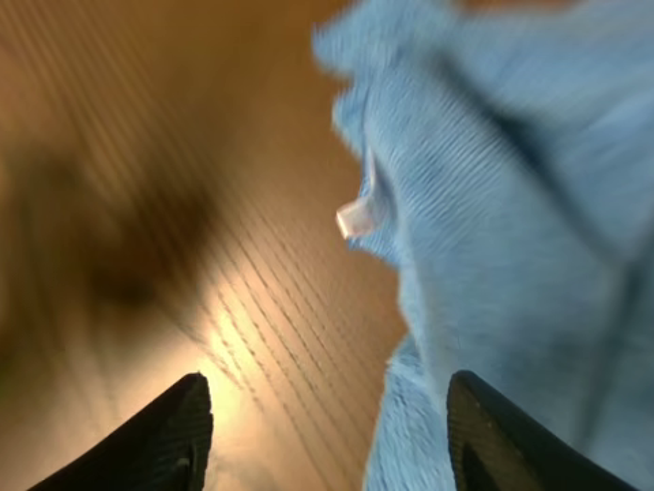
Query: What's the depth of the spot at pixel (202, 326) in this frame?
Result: 22.2 centimeters.
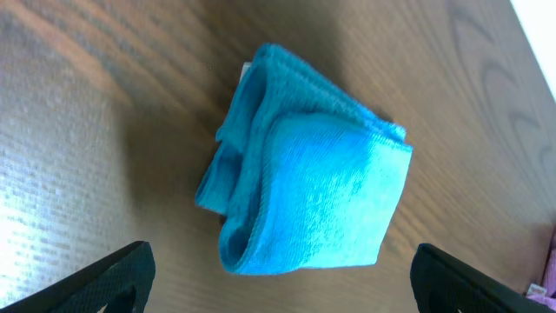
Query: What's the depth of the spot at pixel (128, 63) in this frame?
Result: 14.8 centimeters.
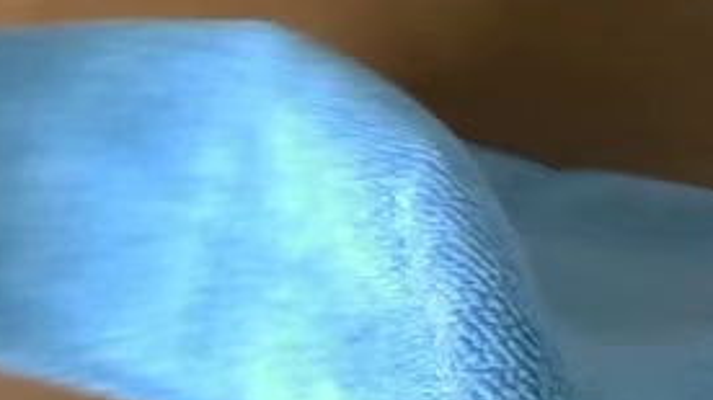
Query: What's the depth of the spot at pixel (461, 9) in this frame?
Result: 38.5 centimeters.
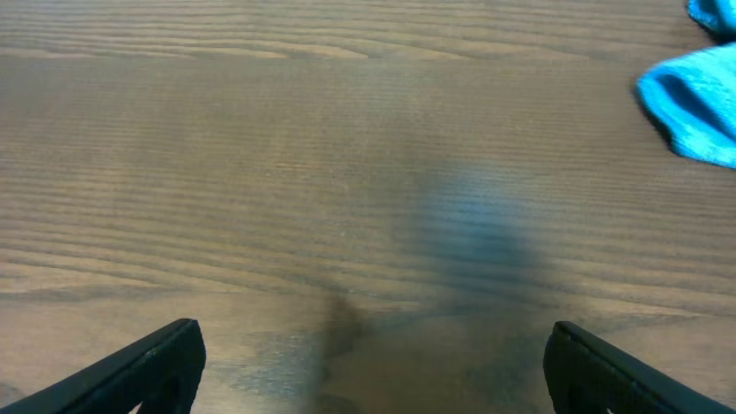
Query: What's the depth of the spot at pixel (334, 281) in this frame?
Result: 19.3 centimeters.
